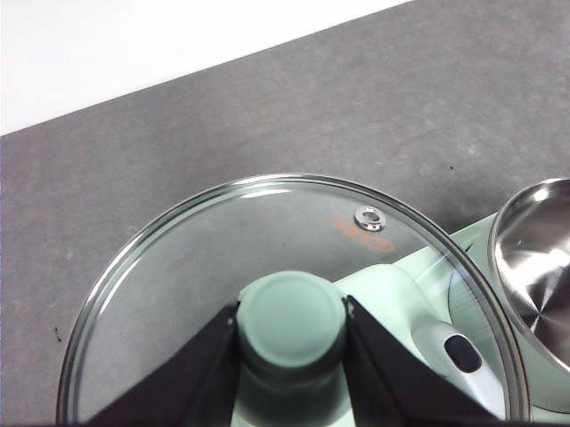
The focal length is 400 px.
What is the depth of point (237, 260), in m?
0.167
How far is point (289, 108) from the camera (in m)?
0.530
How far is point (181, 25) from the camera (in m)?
0.491
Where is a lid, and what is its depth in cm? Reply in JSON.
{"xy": [319, 231], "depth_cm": 17.2}
